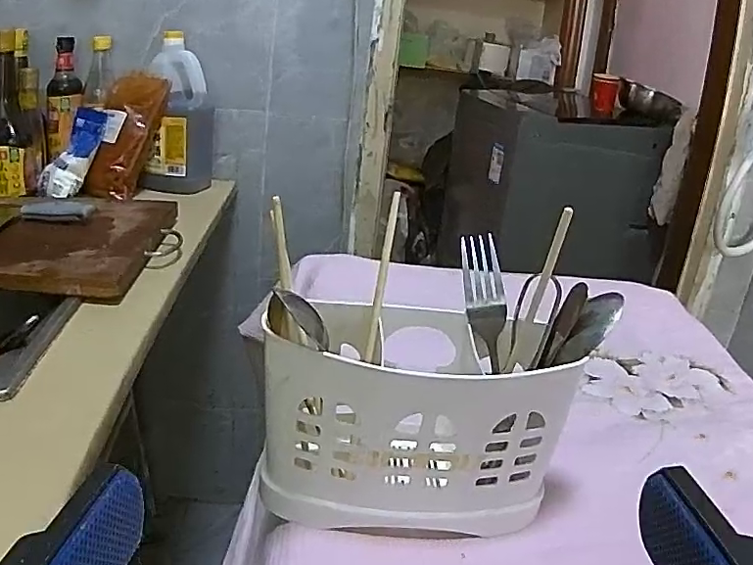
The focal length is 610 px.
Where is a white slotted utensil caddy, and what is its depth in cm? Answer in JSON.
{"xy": [382, 448], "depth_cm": 32.8}
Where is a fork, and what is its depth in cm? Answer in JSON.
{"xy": [480, 258], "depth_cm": 37.8}
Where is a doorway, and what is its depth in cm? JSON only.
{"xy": [588, 21], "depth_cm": 199.5}
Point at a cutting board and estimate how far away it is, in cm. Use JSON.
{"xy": [94, 258], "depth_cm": 57.9}
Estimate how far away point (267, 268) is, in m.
1.061
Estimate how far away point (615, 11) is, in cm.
187.4
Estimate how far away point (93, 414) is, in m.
0.406
